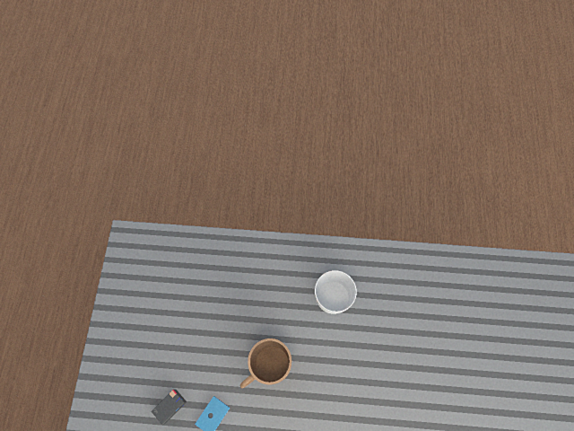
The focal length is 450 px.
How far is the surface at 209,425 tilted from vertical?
90 degrees
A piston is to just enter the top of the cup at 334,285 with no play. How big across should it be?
3.5 in
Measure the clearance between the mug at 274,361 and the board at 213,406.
2.5 in
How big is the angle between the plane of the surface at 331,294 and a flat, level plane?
0 degrees
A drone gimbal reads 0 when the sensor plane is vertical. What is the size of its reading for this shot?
70 degrees
